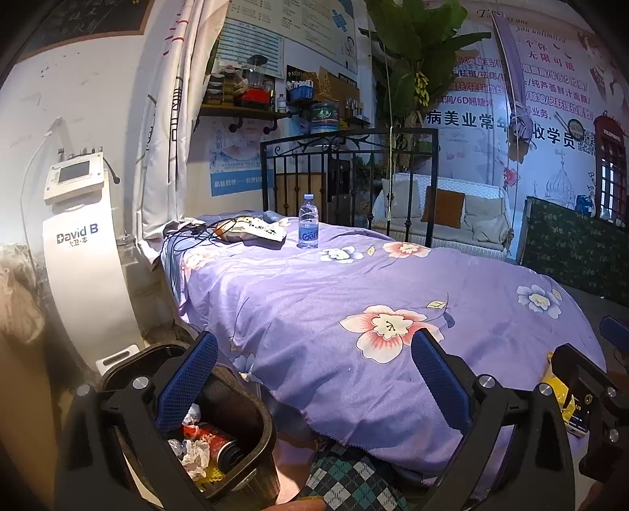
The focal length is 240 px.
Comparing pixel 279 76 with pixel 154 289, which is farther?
pixel 279 76

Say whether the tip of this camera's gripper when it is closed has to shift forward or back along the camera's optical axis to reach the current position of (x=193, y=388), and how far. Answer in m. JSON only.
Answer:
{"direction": "back", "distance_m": 0.050}

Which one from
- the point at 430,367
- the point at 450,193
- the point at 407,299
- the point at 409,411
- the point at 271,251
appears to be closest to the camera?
the point at 430,367

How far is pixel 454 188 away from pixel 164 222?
2.165 meters

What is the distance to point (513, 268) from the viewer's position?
540 mm

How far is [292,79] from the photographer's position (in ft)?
5.456

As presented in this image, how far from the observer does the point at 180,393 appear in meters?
0.070

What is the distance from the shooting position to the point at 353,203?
2.140m

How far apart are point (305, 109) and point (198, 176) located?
116.5 centimetres

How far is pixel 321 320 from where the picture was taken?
0.397 m

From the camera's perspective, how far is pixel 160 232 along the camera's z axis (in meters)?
0.916

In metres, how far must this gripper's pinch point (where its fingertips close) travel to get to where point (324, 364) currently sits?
0.222

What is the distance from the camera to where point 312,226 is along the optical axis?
830 mm

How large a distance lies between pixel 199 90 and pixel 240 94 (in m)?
0.453

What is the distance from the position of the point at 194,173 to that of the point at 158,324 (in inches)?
40.55

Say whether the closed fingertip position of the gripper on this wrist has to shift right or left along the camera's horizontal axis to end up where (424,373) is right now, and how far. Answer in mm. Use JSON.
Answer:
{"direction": "right", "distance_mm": 49}

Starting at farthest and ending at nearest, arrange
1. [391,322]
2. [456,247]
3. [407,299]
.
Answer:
1. [456,247]
2. [407,299]
3. [391,322]

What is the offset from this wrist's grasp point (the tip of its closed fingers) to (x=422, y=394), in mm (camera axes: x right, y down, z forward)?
(129, 124, 111)

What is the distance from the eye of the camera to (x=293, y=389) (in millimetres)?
338

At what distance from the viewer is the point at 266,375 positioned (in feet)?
1.266

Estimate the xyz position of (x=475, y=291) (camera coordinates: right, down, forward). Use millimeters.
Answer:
(383, 65, 489)

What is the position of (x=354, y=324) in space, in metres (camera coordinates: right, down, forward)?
(0.061, 0.096, 0.374)

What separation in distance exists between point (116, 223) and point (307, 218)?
1120mm

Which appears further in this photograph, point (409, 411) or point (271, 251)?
point (271, 251)

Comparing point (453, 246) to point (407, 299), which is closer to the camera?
point (407, 299)

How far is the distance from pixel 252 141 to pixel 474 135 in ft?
7.708

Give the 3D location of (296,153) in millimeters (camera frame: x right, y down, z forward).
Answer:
(-133, -749, 1512)
